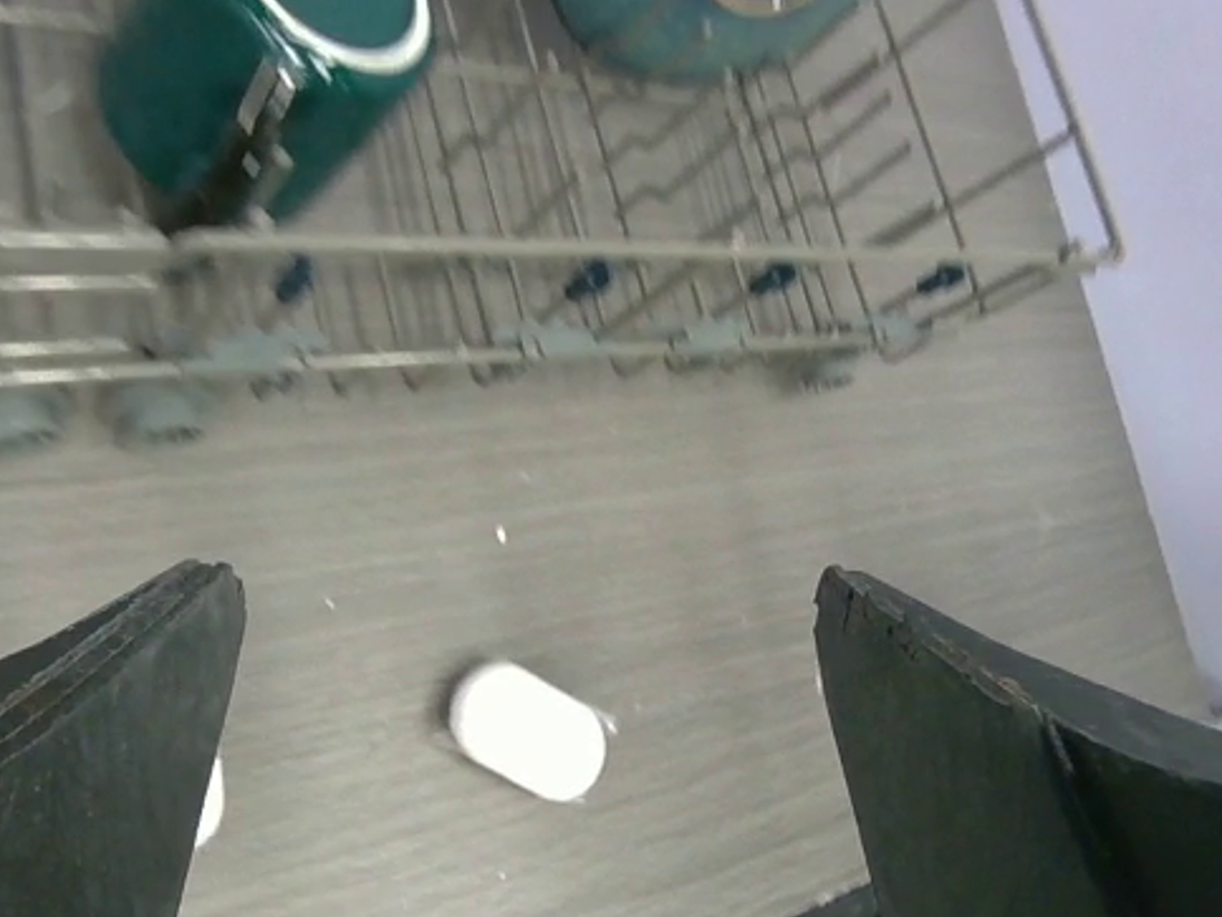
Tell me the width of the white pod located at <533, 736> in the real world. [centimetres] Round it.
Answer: 4 centimetres
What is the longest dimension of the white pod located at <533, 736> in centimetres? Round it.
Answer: 7 centimetres
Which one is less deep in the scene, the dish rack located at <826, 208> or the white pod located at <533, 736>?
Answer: the white pod
